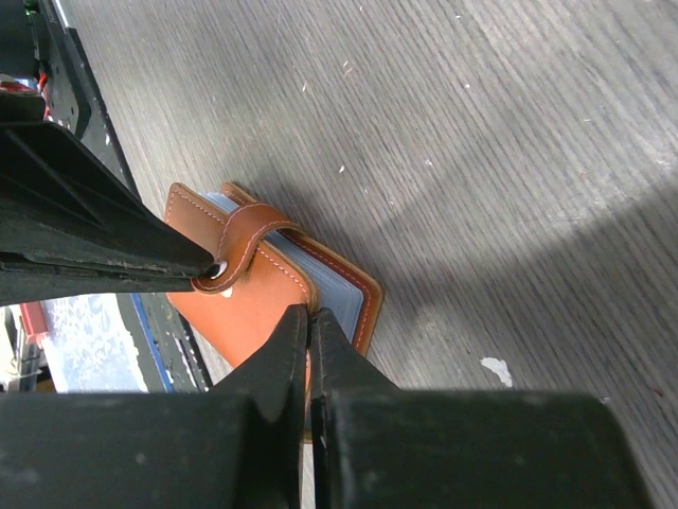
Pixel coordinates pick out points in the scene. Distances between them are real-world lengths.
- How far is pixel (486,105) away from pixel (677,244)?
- 5.4cm
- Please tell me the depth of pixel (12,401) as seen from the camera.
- 3.2cm
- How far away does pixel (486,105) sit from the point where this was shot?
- 12.1cm
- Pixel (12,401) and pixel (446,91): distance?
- 12.3cm
